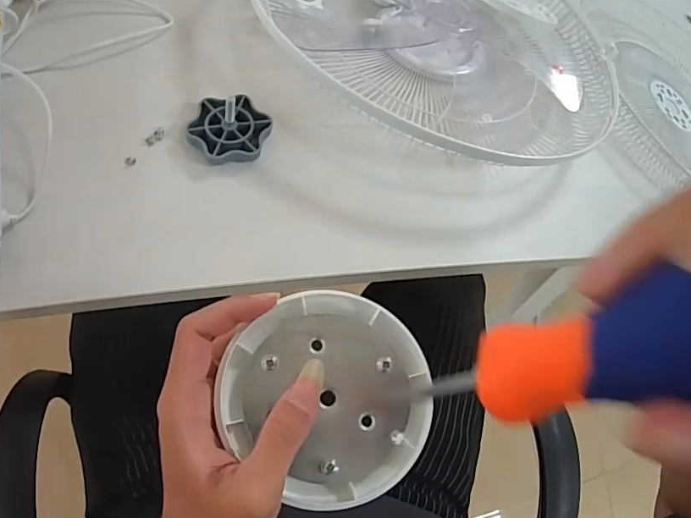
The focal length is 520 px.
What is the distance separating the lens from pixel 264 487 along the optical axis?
0.205 meters

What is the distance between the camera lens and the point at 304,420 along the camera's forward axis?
22.7cm

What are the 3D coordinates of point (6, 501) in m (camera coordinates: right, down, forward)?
(-0.317, 0.222, 0.373)

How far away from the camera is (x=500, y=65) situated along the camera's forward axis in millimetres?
607

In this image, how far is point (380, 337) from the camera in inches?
10.09

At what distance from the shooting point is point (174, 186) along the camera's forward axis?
437 mm

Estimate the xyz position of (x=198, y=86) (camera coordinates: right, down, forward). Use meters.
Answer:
(-0.143, -0.179, 0.494)

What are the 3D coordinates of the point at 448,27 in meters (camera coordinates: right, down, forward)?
(0.125, -0.273, 0.563)

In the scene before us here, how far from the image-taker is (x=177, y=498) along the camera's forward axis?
0.217 meters

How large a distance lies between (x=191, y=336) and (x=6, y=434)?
33.5 cm

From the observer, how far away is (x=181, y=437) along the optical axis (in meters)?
0.215

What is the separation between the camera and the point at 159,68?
494 mm

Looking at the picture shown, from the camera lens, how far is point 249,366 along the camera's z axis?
9.46 inches
